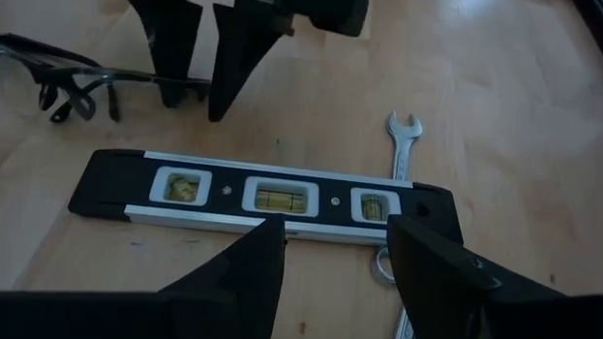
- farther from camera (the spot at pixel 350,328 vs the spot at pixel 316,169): The spot at pixel 316,169
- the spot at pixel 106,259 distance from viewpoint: 16.7 cm
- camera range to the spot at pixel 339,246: 19.4 cm
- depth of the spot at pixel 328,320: 17.1 cm
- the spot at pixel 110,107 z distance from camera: 21.7 cm
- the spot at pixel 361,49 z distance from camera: 30.0 cm
